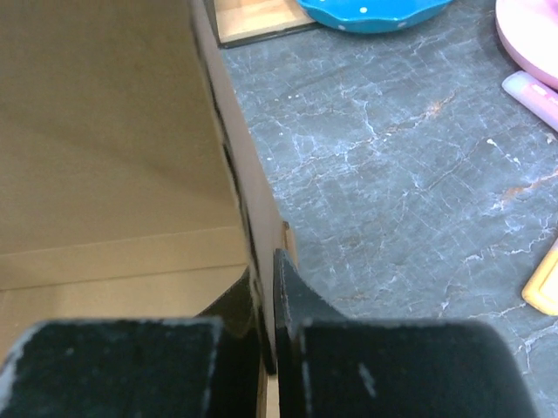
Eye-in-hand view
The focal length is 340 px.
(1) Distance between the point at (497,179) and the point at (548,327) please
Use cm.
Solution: Approximately 11.5 cm.
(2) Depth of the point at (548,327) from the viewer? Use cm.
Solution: Approximately 22.6 cm.
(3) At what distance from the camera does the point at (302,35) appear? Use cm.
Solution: Approximately 37.0 cm.
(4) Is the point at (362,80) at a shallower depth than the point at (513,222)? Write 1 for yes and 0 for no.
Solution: 0
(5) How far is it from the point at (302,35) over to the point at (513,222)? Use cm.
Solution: Approximately 27.6 cm.
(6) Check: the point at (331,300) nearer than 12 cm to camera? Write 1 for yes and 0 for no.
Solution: 0
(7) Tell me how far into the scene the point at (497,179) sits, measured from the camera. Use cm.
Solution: Approximately 27.5 cm.
